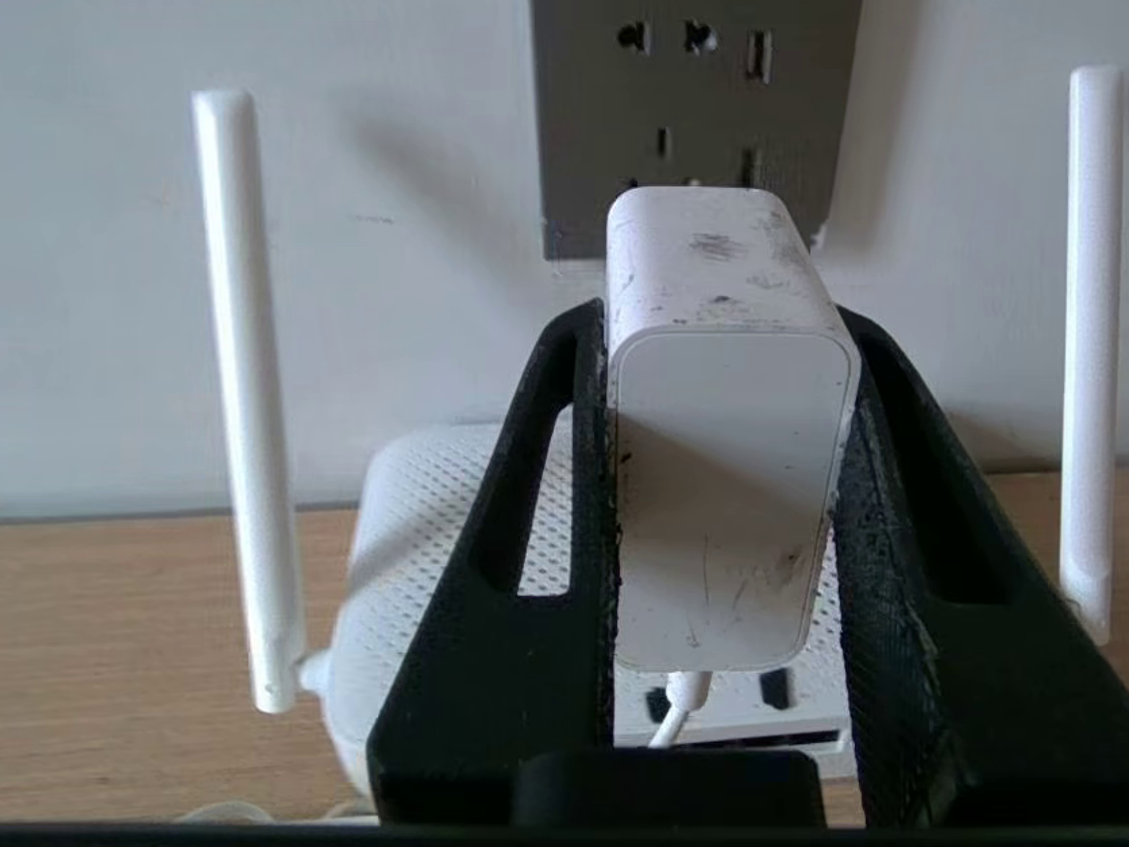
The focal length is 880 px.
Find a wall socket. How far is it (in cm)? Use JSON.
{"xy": [698, 97], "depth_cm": 24.1}
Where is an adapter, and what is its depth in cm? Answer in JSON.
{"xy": [727, 415], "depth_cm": 10.5}
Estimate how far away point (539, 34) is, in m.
0.228
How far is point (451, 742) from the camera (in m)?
0.070
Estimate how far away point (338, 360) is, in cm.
29.2
